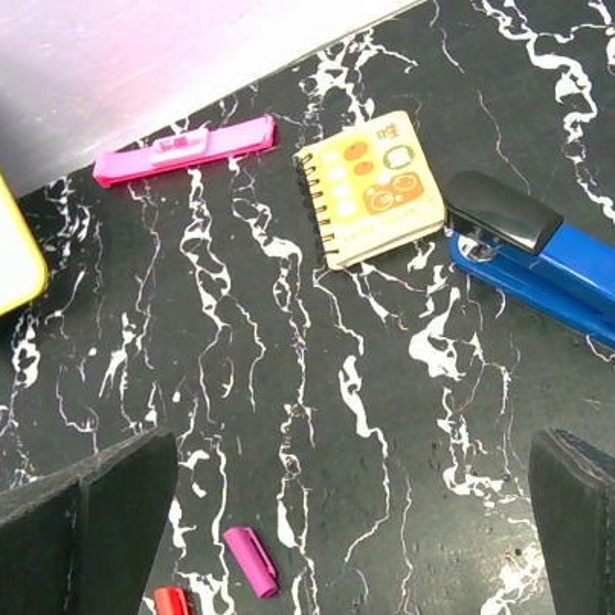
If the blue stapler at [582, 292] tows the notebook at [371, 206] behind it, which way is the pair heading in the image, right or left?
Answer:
right
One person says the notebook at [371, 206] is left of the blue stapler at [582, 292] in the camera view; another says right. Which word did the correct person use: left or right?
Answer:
left
